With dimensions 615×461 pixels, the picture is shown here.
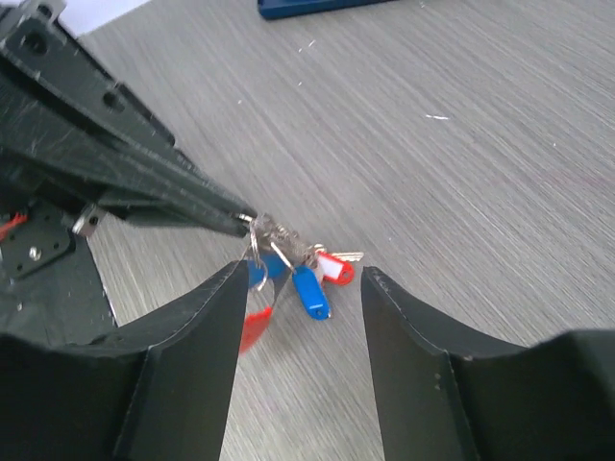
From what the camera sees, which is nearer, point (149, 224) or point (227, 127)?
point (149, 224)

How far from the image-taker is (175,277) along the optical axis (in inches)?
13.88

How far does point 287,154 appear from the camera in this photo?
0.39m

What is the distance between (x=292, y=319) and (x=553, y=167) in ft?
0.90

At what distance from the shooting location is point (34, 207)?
1.307ft

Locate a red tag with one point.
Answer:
(333, 270)

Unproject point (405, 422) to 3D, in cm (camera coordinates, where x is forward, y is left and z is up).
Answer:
(8.2, -2.1, -4.2)

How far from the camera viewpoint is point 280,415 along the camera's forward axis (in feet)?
0.95

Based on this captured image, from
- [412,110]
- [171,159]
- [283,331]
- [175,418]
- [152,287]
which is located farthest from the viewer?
[412,110]

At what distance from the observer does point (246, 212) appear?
0.604ft

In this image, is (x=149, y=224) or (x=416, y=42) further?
(x=416, y=42)

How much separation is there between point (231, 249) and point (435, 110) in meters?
0.25

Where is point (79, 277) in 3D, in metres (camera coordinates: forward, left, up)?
(0.366, 0.226, -0.046)

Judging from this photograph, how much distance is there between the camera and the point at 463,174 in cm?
35.5

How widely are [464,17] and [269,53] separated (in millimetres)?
236

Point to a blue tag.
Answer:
[309,291]

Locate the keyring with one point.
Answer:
(260, 233)

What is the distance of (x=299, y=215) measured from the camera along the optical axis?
1.185ft

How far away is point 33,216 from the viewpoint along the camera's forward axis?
0.39 m

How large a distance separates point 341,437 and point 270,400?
61 millimetres
